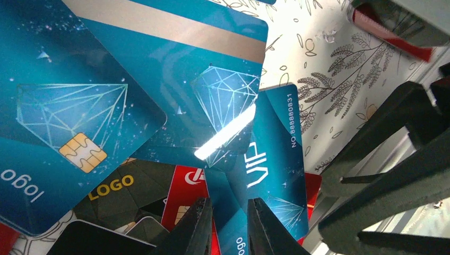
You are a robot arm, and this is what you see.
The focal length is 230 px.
### Relative to the teal VIP card @ <265, 176>, which way is the blue VIP card @ <80, 115> in the photo: right or left?
Left

### To reach the blue VIP card @ <80, 115> in this image, which way should the red VIP card @ <188, 189> go vertically?
Up

### The teal VIP card @ <265, 176> is where the blue VIP card @ <80, 115> needs to go. Does it have to move closer to the camera or farther from the camera?
Farther

